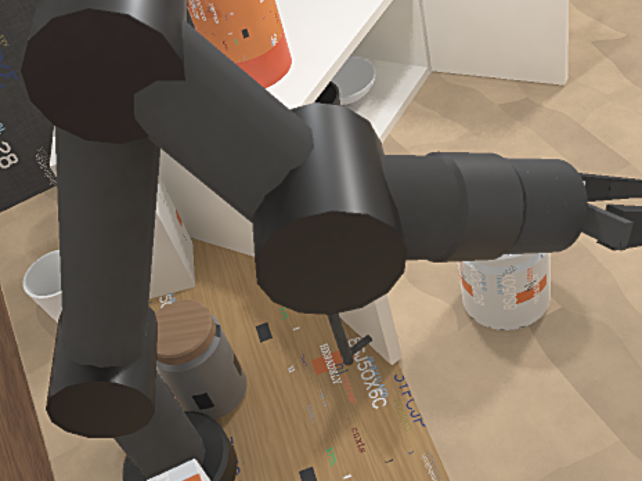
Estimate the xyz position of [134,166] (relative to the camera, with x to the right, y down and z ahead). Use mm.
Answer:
(-105, -42, 463)

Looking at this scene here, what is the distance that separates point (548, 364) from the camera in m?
0.767

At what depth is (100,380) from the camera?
22.74 inches

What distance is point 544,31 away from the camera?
3.214 ft

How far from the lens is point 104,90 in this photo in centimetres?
40.4

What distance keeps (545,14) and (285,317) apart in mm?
469

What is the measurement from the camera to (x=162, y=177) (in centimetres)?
91.4

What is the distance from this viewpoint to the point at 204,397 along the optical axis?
0.770 metres

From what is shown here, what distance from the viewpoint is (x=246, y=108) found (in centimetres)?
41.1

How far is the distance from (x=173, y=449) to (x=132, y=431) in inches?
2.81

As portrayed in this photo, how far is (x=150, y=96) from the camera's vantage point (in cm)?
40.7

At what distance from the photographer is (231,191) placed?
421mm

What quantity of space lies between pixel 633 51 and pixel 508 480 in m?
0.613

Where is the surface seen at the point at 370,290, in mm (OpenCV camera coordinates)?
(26, 27, 430)

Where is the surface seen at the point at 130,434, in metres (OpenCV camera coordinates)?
(-0.154, 0.157, 0.655)
